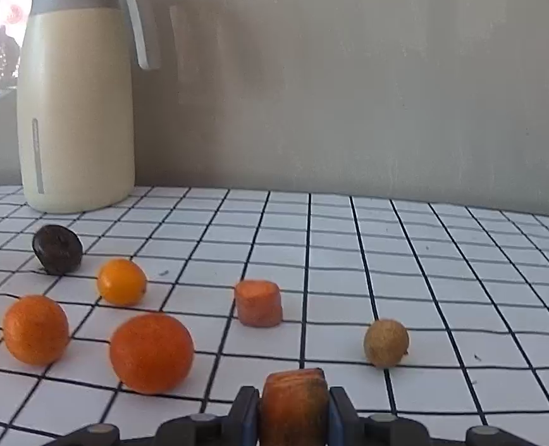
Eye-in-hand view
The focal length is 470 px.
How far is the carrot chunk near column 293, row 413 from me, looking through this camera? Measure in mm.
119 millimeters

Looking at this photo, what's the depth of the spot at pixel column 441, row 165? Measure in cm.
56.6 centimeters

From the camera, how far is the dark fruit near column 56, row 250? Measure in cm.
33.6 centimeters

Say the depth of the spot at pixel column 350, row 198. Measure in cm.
54.8 centimeters

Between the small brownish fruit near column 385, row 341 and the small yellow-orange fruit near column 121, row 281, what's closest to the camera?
the small brownish fruit

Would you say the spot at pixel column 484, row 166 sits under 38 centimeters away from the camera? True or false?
false

